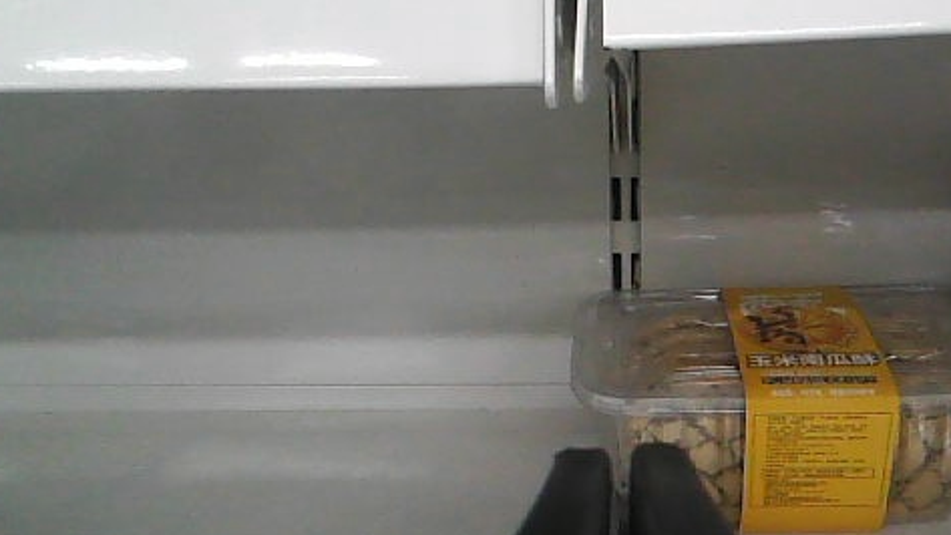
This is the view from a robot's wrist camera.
### Sideways distance, fingertips to the yellow label @ x=823, y=399 (meters)?
right: 0.102 m

### Teleop check — nudging the hand 0.7 m forward, would it still be short of the yellow label @ x=823, y=399?
no

